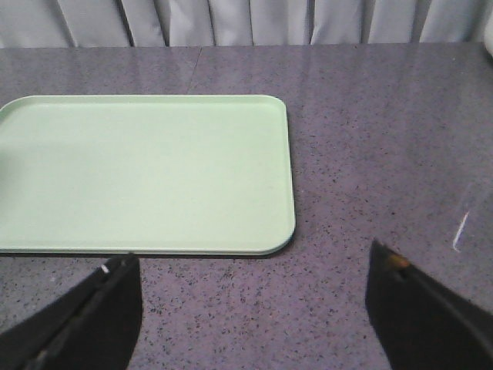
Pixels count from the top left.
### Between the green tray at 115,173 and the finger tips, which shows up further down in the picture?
In the picture, the finger tips appear further down.

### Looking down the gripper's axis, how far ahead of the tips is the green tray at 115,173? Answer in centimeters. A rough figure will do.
28 cm in the pointing direction.

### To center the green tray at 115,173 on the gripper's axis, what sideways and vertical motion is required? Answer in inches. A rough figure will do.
In the gripper's frame, pointing the fingers straight at the green tray at 115,173 calls for a shift of 6 in left and 3 in down.

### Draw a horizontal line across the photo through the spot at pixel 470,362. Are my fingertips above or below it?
In the photo, the fingertips are above the spot at pixel 470,362.

